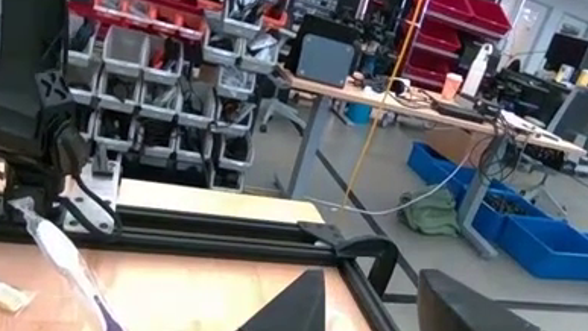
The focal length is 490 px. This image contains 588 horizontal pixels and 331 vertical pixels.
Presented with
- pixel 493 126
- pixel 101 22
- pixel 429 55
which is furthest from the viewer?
pixel 429 55

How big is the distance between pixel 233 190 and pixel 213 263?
1.802 meters

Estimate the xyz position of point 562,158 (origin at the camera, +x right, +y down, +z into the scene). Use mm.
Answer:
(1762, -46, 3111)

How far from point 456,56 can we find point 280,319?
4.818 metres

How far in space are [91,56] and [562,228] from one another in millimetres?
2820

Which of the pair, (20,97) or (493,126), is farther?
(493,126)

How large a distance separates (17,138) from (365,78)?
2.169m

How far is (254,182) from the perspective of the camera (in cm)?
278.9

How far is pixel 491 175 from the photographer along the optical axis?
9.657 ft

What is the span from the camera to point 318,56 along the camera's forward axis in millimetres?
2165

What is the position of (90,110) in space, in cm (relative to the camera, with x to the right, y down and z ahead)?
(-81.1, -21.8, 202.9)

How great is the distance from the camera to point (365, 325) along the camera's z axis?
1.776 ft

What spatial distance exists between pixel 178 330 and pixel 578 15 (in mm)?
5851

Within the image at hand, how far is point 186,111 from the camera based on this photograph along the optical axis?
2146 mm

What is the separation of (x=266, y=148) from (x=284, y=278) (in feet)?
9.151

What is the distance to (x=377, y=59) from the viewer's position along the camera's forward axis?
9.027ft

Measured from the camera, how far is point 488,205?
10.274 feet

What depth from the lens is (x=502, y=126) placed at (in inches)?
98.97

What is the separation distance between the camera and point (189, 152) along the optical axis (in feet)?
7.155

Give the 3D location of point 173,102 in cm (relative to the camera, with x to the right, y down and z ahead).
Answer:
(-49.5, -25.8, 209.5)

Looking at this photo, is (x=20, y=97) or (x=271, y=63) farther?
(x=271, y=63)

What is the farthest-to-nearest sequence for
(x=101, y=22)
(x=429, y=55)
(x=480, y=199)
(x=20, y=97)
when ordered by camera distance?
(x=429, y=55) → (x=480, y=199) → (x=101, y=22) → (x=20, y=97)

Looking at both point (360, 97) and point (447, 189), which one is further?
point (447, 189)
